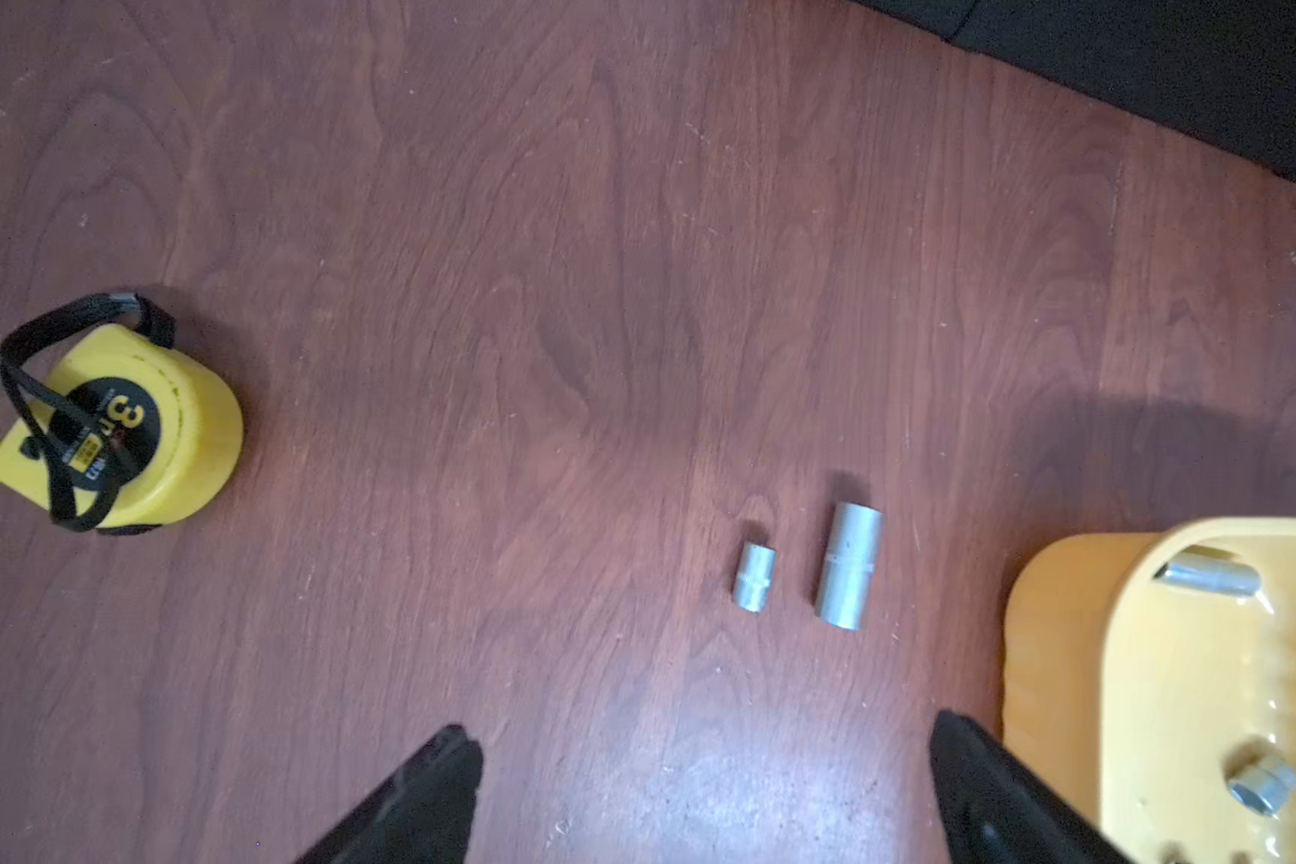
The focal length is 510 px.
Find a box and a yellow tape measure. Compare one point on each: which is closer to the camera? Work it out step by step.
Box: pixel (1054, 649), depth ≈ 18.7 cm
Yellow tape measure: pixel (118, 431), depth ≈ 16.2 cm
Comparison: 16.2 < 18.7
Closer to the camera: yellow tape measure
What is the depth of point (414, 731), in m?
0.193
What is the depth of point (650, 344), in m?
0.213
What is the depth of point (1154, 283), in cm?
24.7
